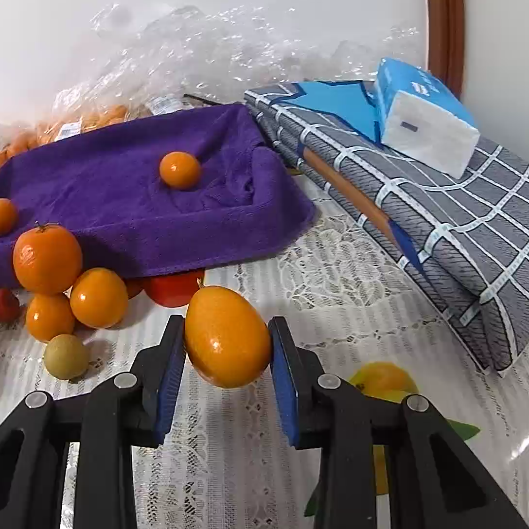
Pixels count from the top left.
Shifting the egg-shaped orange fruit @ (226, 337) which way, left or right in the camera view, would widen the horizontal gap between it and the tissue pack?
left
If the picture were mirrored horizontally, on which side of the small yellowish fruit @ (66, 356) would the tissue pack show up, left or right?
left
In an unmirrored copy of the camera image, which side of the small yellowish fruit @ (66, 356) would the egg-shaped orange fruit @ (226, 337) appear on: left or right?
right
Would the left arm have the shorter reach to the folded grey checked cloth @ (465, 210), if arms stood at the photo's left and right edges?
no
If someone blew on the folded grey checked cloth @ (465, 210) from the side facing away from the middle of the photo, which way would it drift in the image, right or left?
left
